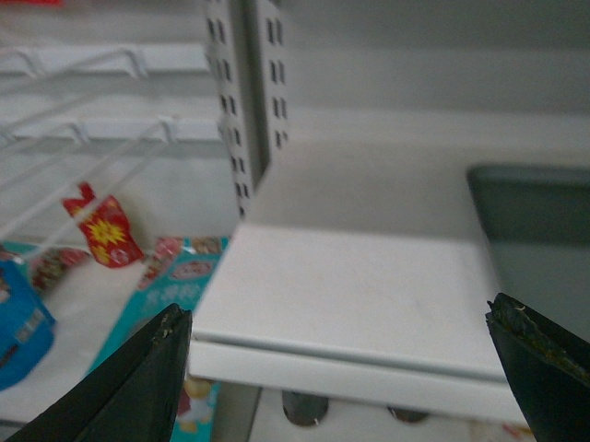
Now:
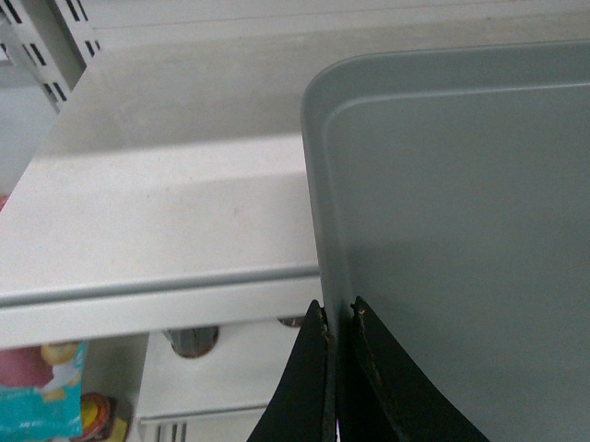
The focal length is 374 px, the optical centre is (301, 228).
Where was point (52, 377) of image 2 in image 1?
[188, 408]
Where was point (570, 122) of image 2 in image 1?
out of view
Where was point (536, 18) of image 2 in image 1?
out of view
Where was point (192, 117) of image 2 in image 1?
[368, 210]
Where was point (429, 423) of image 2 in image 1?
on the gripper
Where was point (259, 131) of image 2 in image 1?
[431, 232]
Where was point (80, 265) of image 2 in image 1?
[286, 324]
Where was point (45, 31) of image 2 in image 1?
[250, 122]
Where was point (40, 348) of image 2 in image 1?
[182, 380]
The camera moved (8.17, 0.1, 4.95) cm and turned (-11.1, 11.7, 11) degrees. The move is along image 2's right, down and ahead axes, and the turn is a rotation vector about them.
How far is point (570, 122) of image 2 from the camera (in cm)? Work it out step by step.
Same point in image 1: out of view, so can't triangulate
Estimated depth ≈ 14.9 cm
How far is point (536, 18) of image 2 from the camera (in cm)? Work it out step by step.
Same point in image 1: out of view, so can't triangulate
Estimated depth ≈ 47.0 cm
